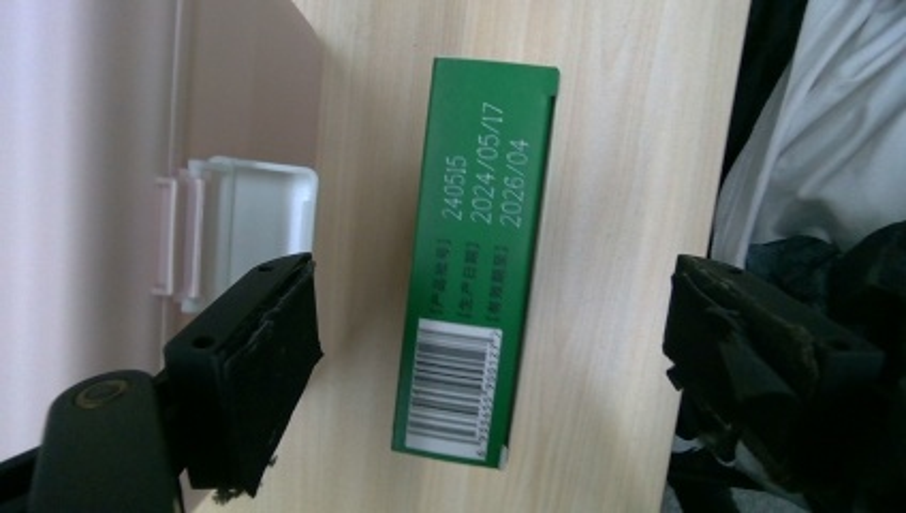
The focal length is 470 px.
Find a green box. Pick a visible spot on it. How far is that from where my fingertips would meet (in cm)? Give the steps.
Where the fingertips would meet: pixel (492, 287), depth ≈ 11.4 cm
Green box: pixel (492, 97), depth ≈ 10.5 cm
Ahead = object depth - fingertip depth = 10.5 - 11.4 = -0.9 cm
Right of the fingertips ≈ -0.1 cm
Down from the fingertips ≈ -4.4 cm
Straight-line distance = sqrt(ahead^2 + right^2 + down^2) = sqrt((-0.9)^2 + (-0.1)^2 + (-4.4)^2) = 4.5 cm
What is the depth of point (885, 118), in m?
0.247
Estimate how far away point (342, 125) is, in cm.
24.3
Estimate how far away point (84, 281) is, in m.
0.105
